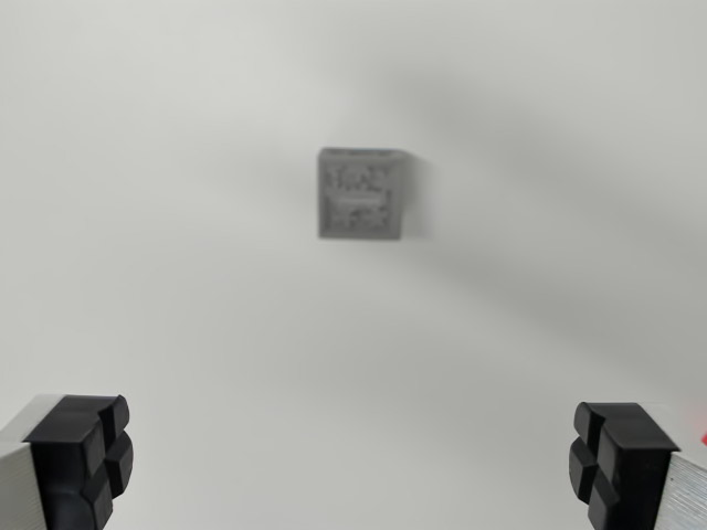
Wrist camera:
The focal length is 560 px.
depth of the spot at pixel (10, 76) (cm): 39
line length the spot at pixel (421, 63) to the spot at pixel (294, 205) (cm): 13
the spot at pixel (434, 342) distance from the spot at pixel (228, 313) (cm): 16
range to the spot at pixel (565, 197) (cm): 41
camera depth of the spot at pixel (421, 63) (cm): 39
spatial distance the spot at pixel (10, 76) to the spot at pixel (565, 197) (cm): 40
